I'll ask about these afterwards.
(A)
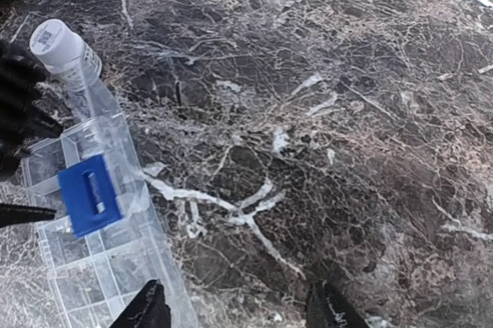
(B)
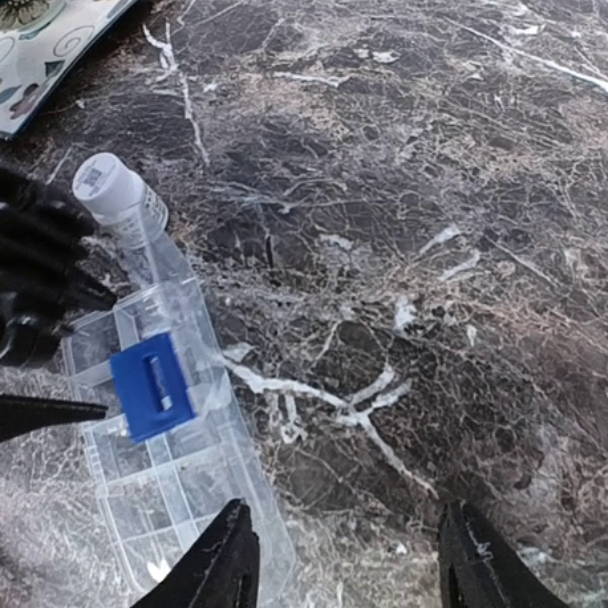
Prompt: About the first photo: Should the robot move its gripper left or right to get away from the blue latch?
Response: Right

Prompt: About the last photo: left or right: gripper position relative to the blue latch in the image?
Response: Right

